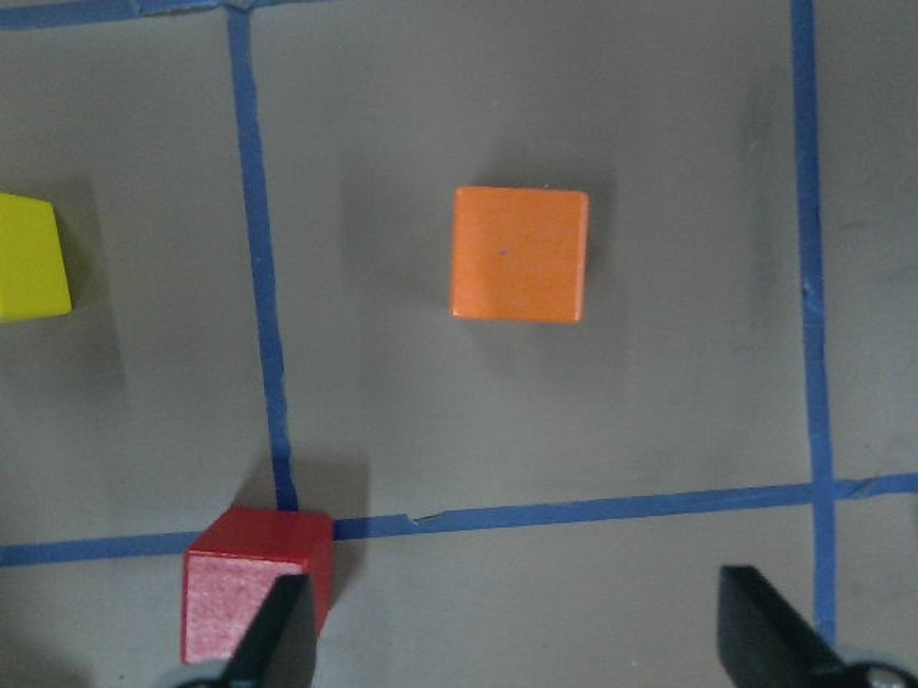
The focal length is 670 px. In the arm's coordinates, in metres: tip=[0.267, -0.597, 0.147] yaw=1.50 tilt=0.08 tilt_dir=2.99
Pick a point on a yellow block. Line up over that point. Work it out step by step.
Yellow block: at (33, 278)
Where the gripper would land: (489, 465)
Gap right in the image ≈ -0.185 m
Gap up in the image ≈ 0.086 m
Image right, in the arm's axes = (cos(yaw), sin(yaw)) = (cos(1.50), sin(1.50)) = (0.071, 0.997)
Image up, in the arm's axes = (-sin(yaw), cos(yaw)) = (-0.997, 0.071)
Move = gap right × image right + gap up × image up = -0.185 × (0.071, 0.997) + 0.086 × (-0.997, 0.071) = (-0.099, -0.178) m
New position = tip + move = (0.267, -0.597) + (-0.099, -0.178) = (0.168, -0.775) m
Distance to move = √((-0.099)² + (-0.178)²) = 0.204 m
Lined up to begin with (within 0.02 m)? 0.204 ≥ 0.02, so no
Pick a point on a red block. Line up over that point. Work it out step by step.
Red block: at (253, 545)
Where the gripper would land: (489, 465)
Gap right in the image ≈ -0.097 m
Gap up in the image ≈ -0.023 m
Image right, in the arm's axes = (cos(yaw), sin(yaw)) = (cos(1.50), sin(1.50)) = (0.071, 0.997)
Image up, in the arm's axes = (-sin(yaw), cos(yaw)) = (-0.997, 0.071)
Move = gap right × image right + gap up × image up = -0.097 × (0.071, 0.997) + (-0.023) × (-0.997, 0.071) = (0.016, -0.098) m
New position = tip + move = (0.267, -0.597) + (0.016, -0.098) = (0.283, -0.695) m
Distance to move = √(0.016² + (-0.098)²) = 0.099 m
Lined up to begin with (within 0.02 m)? 0.099 ≥ 0.02, so no
